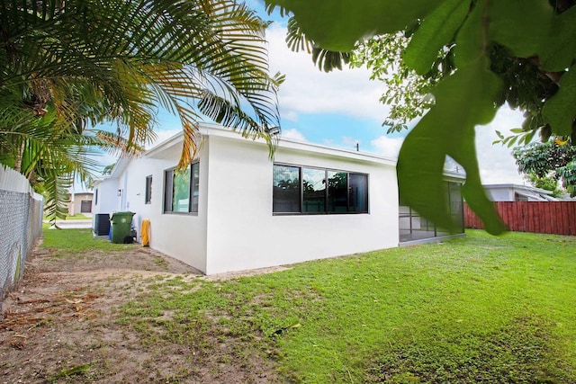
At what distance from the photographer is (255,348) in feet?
8.90

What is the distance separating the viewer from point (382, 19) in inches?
8.7

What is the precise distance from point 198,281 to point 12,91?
11.6 ft

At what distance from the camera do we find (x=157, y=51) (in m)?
2.02

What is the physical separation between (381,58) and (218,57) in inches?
58.7

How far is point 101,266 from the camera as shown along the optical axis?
5.88 meters

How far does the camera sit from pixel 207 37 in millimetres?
2070

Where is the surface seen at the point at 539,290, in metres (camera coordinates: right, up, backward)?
(3.64, -1.42, -4.29)

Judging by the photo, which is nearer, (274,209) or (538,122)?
(538,122)

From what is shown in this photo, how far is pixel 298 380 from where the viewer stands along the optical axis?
225 cm

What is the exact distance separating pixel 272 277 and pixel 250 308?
1.44 meters

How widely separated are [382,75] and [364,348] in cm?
259

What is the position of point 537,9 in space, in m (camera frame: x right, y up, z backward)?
(0.20, 0.15, -0.24)

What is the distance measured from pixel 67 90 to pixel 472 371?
3994 mm

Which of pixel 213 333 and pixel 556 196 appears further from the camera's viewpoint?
pixel 213 333

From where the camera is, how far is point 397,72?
2615 mm

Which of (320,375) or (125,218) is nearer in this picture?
(320,375)

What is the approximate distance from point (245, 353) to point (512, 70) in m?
2.73

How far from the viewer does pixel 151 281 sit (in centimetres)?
482

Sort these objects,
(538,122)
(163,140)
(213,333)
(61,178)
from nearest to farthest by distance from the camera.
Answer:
(538,122) < (213,333) < (61,178) < (163,140)

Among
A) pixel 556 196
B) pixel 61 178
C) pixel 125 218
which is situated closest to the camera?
pixel 556 196

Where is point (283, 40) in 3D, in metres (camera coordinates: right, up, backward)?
(-0.02, 0.55, -1.08)

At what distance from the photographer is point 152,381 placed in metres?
2.24
